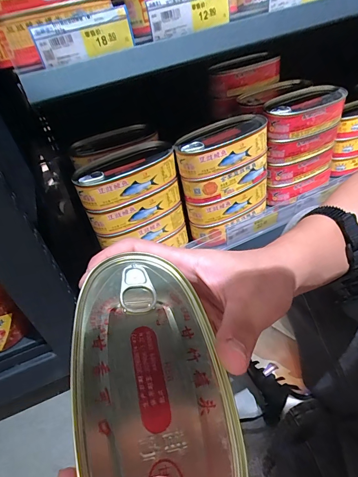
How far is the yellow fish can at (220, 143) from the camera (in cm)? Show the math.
Edge pixels: (177, 163), (266, 130)
Actual span: about 14.4 cm
Span in the image = sqrt((266 - 177)^2 + (163 - 130)^2) = 95 px
Focal length: about 310 px
Depth = focal length * actual span / span in the image = 310 * 14.4 / 95 = 47.0 cm
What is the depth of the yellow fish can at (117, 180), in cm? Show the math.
Edge pixels: (78, 194), (174, 157)
Actual span: about 15.0 cm
Span in the image = sqrt((174 - 78)^2 + (194 - 157)^2) = 103 px
Depth = focal length * actual span / span in the image = 310 * 15.0 / 103 = 45.1 cm
